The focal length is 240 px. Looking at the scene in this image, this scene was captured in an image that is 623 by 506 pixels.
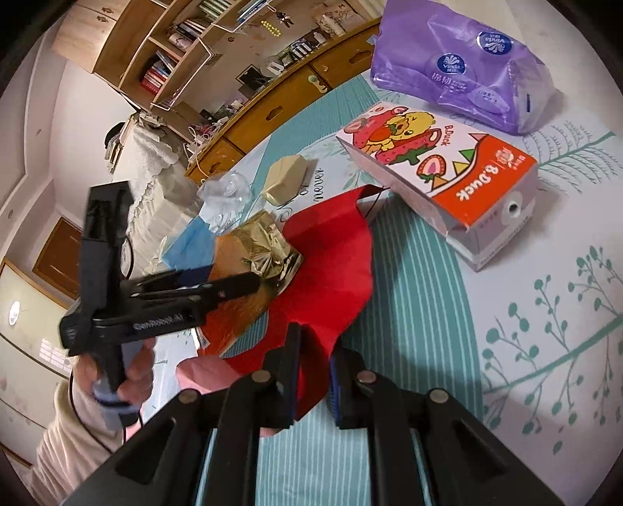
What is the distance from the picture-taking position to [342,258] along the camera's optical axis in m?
0.138

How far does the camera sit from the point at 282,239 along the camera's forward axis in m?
0.169

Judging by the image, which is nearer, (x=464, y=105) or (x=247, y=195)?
(x=464, y=105)

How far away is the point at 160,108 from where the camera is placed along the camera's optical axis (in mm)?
875

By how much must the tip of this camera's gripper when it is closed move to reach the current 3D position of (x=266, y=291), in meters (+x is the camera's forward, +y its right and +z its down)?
(0.041, -0.034, -0.020)

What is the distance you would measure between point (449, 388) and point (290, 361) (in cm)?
6.8

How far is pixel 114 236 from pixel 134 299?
44mm

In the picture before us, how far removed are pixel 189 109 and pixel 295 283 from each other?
5.070 ft

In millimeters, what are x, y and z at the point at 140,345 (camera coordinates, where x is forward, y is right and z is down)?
(146, -136, 61)

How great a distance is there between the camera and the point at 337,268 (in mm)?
138

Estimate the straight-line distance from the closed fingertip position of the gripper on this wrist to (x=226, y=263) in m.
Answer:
0.093

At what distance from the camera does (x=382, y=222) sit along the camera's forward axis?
14.6 cm

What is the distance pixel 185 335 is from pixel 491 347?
0.311 m

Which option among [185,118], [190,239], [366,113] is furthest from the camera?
[185,118]

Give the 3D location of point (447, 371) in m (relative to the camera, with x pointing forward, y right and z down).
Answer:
(0.083, 0.058, 0.044)

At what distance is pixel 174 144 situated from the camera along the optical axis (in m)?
1.073

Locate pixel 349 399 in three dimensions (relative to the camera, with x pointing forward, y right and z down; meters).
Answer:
(0.070, 0.012, 0.043)

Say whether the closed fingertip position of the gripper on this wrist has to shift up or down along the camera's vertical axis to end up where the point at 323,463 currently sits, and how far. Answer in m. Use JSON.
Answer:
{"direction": "down", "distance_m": 0.065}

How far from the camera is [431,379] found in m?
0.086

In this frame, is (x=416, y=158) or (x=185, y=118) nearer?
(x=416, y=158)

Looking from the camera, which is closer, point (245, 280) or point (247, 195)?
point (245, 280)

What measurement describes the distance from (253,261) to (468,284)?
5.58 inches

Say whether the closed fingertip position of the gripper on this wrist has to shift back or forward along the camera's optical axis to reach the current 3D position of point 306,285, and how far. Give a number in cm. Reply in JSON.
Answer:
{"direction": "forward", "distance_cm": 2.3}

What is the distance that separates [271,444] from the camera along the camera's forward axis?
0.117 meters

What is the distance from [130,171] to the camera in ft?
3.500

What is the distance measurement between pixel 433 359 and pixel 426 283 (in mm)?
38

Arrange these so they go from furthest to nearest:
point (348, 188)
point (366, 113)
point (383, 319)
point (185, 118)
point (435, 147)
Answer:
1. point (185, 118)
2. point (348, 188)
3. point (366, 113)
4. point (383, 319)
5. point (435, 147)
